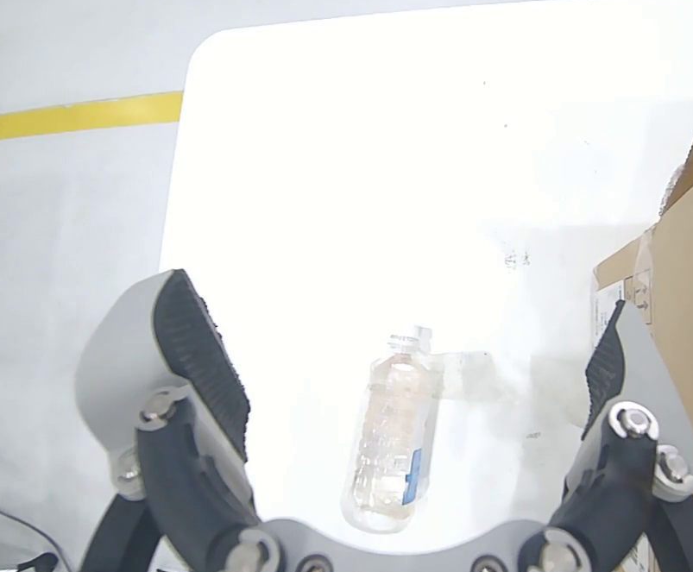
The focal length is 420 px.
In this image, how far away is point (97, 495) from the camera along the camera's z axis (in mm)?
1256

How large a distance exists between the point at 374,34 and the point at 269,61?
0.425 feet

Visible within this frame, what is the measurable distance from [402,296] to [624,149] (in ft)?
0.86

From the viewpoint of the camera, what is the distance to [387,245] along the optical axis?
0.43 metres

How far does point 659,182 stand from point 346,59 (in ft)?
1.17

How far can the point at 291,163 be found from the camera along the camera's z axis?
0.47m

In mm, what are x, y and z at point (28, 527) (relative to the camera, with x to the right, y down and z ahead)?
(-971, 736, 1316)

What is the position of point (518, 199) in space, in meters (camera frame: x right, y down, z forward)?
(0.170, -0.086, 0.389)

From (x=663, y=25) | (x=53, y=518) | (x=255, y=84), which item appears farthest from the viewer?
(x=53, y=518)

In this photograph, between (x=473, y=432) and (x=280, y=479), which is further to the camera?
(x=280, y=479)

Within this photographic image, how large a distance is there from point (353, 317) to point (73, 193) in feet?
4.47

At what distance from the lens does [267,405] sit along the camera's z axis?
0.45 m

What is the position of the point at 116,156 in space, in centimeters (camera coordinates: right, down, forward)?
(-72.2, -40.8, 137.8)

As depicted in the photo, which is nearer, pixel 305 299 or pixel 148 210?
pixel 305 299

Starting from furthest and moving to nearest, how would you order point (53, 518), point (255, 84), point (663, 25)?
point (53, 518) > point (255, 84) > point (663, 25)

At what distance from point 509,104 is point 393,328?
0.26 m

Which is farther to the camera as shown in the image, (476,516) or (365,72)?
(365,72)

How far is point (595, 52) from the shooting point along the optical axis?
37.7 centimetres

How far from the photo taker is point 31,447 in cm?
134.9

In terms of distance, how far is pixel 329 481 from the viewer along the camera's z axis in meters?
0.42

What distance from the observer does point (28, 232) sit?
145.9cm

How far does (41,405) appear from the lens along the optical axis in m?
1.35
